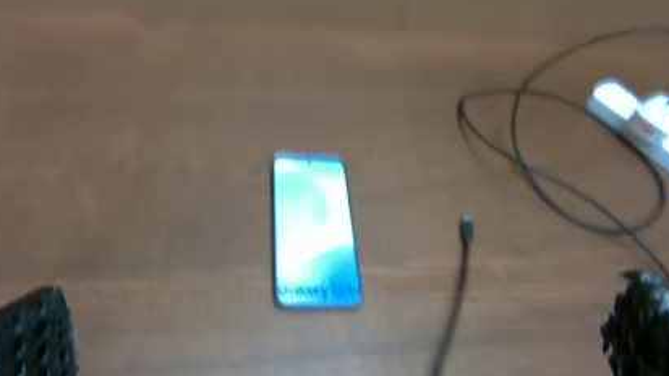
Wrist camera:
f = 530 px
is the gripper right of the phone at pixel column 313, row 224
Yes.
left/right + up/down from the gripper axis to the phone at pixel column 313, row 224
0.013 m left, 0.221 m down.
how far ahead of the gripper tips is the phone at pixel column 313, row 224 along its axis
0.328 m forward.
